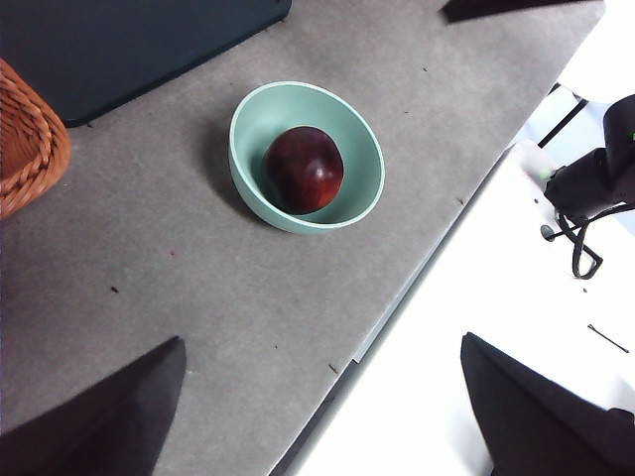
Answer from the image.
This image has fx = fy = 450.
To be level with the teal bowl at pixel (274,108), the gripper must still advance 264 millimetres.
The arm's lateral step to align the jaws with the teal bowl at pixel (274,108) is 41 millimetres to the left.
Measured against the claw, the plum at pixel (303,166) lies left.
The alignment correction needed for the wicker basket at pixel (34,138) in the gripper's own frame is 160 millimetres to the left and 36 millimetres up.
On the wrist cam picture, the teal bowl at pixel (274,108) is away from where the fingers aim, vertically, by 43 millimetres up.
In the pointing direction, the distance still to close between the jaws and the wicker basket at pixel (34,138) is 146 millimetres.
